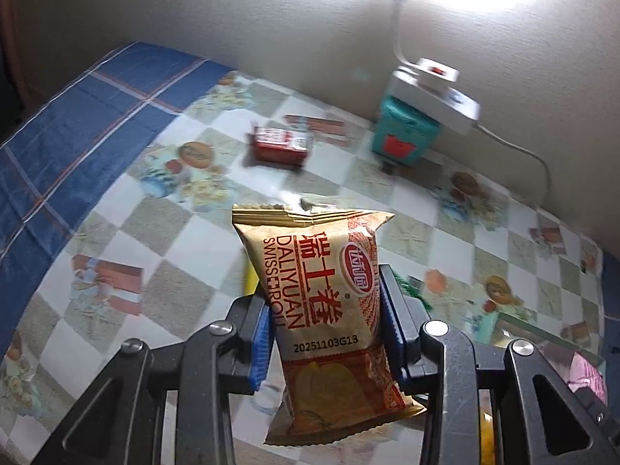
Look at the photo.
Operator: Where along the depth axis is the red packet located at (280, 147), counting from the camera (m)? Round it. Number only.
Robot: 0.35
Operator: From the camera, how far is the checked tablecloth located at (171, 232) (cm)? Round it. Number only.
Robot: 28
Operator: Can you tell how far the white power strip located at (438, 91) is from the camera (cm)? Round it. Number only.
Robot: 33
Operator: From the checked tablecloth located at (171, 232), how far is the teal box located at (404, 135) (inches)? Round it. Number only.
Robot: 12
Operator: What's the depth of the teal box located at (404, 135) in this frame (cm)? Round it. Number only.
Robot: 37
